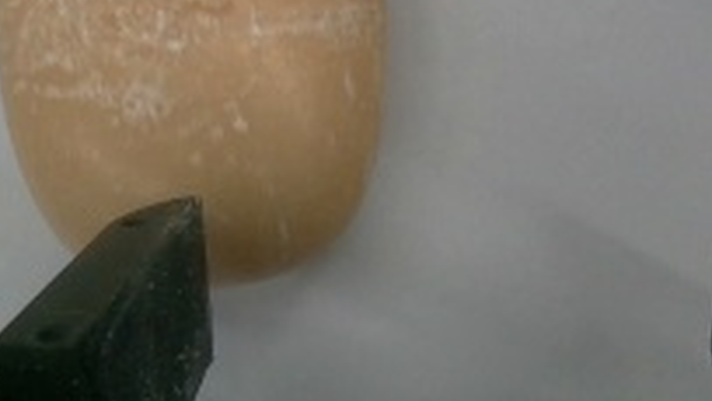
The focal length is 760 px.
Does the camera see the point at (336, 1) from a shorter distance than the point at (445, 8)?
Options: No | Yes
Yes

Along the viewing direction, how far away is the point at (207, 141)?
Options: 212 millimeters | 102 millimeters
102 millimeters

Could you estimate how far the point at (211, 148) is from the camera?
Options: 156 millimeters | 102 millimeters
102 millimeters

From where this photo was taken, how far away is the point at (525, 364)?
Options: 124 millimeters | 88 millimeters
124 millimeters

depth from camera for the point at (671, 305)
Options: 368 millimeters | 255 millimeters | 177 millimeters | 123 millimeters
123 millimeters

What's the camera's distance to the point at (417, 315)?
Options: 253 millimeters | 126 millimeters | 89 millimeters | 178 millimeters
126 millimeters

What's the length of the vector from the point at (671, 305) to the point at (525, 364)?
26 millimeters.

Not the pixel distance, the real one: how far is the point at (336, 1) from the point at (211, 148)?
26 millimeters.

